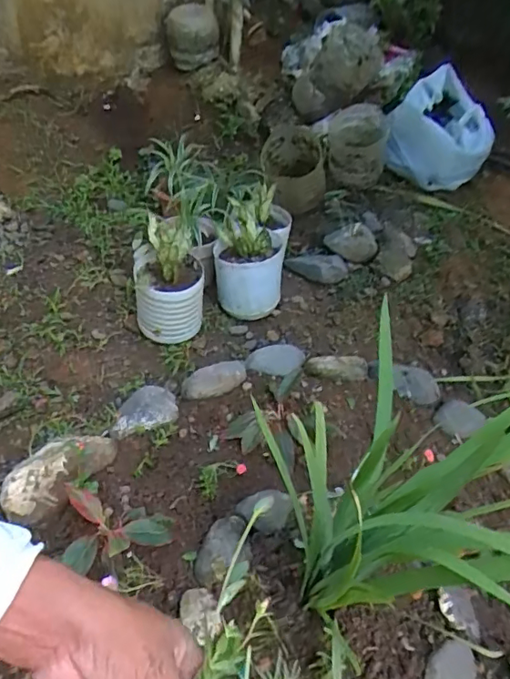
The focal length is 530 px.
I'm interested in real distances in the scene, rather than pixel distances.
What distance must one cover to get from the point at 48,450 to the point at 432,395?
0.729 meters

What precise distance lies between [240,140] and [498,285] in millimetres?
956

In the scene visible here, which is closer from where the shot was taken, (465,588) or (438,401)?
(465,588)

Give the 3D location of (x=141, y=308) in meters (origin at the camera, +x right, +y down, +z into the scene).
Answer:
(-0.243, -0.067, 1.134)

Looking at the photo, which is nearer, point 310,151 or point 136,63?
point 310,151

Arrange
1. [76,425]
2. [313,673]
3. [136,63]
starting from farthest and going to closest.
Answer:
1. [136,63]
2. [76,425]
3. [313,673]

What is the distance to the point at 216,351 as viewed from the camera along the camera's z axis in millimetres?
1218

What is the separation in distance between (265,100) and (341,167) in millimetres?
487

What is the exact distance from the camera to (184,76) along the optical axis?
1.857m

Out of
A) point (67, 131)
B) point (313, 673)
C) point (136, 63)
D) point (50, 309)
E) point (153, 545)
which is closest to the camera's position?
point (313, 673)

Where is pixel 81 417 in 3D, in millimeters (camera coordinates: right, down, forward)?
(-349, 157, 1066)

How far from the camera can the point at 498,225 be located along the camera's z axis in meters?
1.473

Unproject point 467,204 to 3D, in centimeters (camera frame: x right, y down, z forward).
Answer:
(61.9, -39.4, 154.1)

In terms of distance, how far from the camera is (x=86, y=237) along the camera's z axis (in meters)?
1.423

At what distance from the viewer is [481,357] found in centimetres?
123.0

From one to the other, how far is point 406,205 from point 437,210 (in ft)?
0.293

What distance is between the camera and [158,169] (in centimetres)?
145.1

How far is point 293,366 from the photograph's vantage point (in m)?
1.099

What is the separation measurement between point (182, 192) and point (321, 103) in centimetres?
70.7

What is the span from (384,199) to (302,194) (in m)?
0.303

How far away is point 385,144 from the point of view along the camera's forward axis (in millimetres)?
1507

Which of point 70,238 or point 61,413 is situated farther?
point 70,238

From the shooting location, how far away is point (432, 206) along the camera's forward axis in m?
1.547
